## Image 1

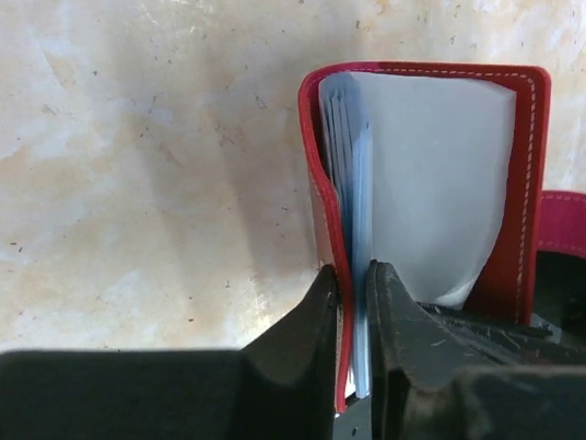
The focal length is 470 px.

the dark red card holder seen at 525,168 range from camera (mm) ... 137
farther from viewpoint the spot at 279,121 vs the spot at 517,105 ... spot at 279,121
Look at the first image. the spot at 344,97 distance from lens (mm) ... 136
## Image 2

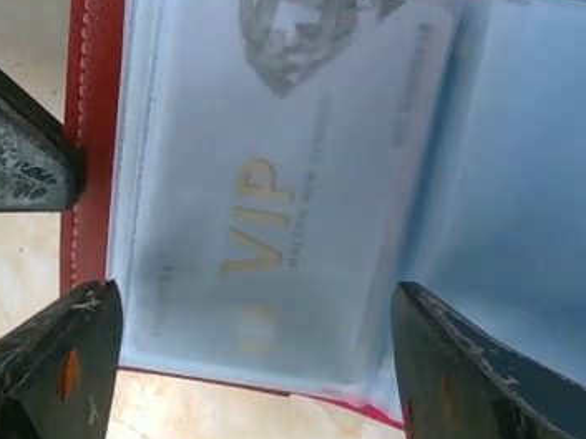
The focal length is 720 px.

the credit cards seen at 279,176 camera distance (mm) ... 144
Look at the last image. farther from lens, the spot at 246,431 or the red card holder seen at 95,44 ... spot at 246,431
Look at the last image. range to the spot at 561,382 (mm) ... 94
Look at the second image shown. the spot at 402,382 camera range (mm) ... 141
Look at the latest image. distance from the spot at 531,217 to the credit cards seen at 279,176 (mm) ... 50
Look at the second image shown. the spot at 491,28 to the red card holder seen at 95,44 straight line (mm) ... 78
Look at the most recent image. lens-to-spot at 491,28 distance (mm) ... 137
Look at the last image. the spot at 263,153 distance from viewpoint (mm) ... 143
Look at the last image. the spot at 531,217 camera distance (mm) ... 140
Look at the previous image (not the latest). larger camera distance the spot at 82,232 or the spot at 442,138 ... spot at 82,232
